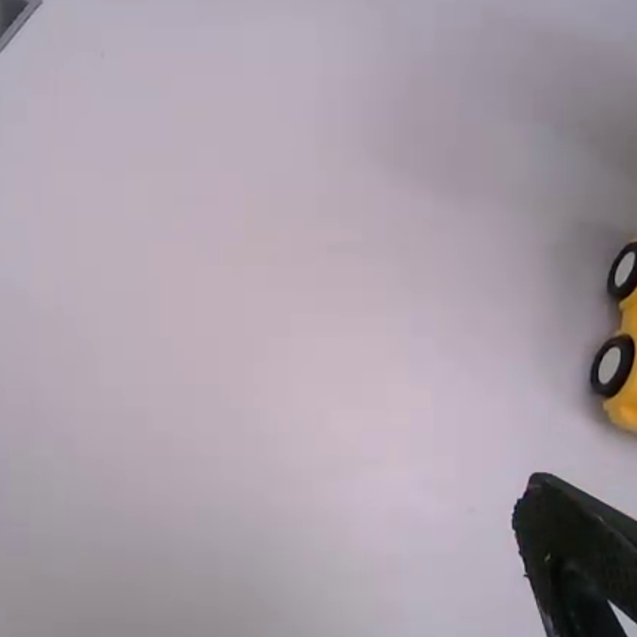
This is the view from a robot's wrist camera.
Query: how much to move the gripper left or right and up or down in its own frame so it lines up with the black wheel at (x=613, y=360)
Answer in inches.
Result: Right: 6.4 in; down: 2.4 in
